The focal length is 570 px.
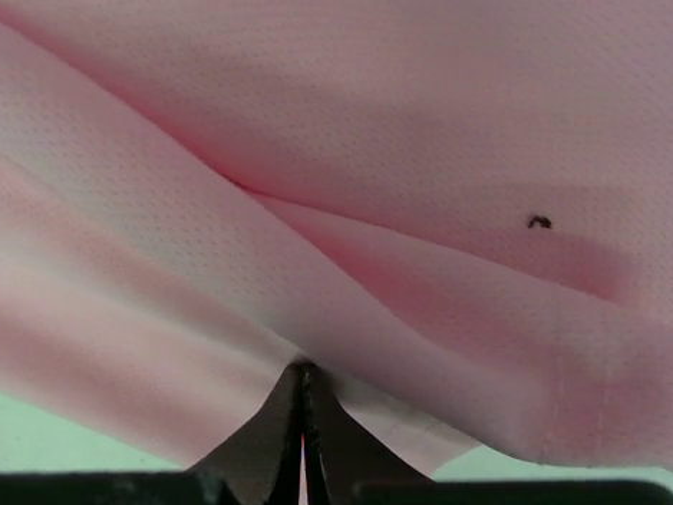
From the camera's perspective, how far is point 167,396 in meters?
0.17

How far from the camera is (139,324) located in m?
0.15

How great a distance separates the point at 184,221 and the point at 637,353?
0.10m

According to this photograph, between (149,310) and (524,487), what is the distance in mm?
121

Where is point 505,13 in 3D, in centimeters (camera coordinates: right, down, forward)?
(2.5, -3.6, 8.9)

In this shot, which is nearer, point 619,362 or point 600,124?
point 600,124

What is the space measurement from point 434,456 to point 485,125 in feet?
0.31

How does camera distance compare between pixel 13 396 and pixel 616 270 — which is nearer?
pixel 616 270

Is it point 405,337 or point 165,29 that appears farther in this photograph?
point 405,337

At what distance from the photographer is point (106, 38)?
0.10 m

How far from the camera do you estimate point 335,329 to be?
0.396 ft

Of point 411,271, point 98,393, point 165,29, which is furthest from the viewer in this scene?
point 98,393

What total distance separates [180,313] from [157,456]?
85 millimetres

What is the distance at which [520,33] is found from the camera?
91 mm

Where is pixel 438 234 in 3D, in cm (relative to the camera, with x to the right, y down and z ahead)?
(2.0, -0.3, 11.4)

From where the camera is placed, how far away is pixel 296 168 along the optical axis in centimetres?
10.8

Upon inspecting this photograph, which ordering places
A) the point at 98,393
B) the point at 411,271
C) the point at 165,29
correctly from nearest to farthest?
1. the point at 165,29
2. the point at 411,271
3. the point at 98,393

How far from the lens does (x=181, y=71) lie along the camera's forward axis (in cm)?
10.0

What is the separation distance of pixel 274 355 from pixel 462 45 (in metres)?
0.09

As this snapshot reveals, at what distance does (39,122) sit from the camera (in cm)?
10.5

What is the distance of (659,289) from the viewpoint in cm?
11.3

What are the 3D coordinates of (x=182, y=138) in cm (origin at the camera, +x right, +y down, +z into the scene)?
(-2.9, -2.1, 10.7)

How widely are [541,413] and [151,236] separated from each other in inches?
3.62
